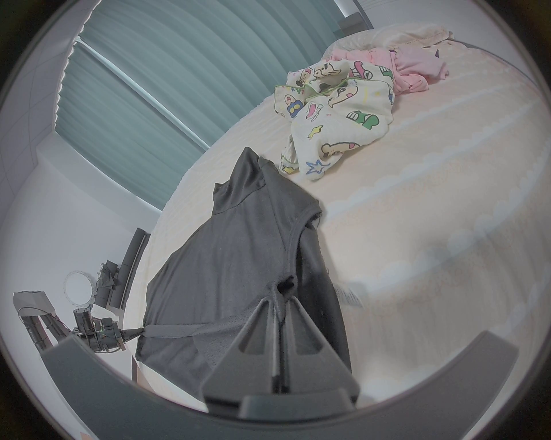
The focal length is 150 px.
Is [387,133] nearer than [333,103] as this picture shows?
Yes

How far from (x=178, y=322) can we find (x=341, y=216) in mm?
294

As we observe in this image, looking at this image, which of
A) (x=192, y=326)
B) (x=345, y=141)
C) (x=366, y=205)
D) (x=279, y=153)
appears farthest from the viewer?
(x=279, y=153)

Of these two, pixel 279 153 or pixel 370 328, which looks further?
pixel 279 153

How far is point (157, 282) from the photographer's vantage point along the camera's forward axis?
34.4 cm

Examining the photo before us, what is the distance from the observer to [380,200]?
0.387ft

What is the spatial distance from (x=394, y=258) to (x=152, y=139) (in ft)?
6.782

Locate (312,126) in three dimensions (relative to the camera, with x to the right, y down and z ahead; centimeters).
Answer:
(4.8, -12.1, 17.0)

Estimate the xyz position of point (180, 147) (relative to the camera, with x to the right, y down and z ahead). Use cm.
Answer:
(-105.8, -81.3, 138.3)

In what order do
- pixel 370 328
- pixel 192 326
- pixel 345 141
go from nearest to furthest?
pixel 370 328 < pixel 345 141 < pixel 192 326

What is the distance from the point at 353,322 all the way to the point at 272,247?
106mm

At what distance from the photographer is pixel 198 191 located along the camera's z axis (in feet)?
1.726

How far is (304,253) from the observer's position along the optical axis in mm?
126

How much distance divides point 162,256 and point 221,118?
1.364 m

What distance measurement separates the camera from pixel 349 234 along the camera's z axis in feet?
0.403

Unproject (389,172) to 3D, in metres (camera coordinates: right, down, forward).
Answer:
(0.115, -0.047, 0.122)

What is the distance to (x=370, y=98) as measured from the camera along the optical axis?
0.141 m

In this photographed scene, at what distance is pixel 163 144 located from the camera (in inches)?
51.73

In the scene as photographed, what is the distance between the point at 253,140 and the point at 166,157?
1.662 m

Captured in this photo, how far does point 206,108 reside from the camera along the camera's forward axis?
1127mm

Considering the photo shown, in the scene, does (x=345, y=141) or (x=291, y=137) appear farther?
(x=291, y=137)

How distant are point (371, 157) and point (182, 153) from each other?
74.41 inches

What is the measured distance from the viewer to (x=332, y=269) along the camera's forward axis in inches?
4.63
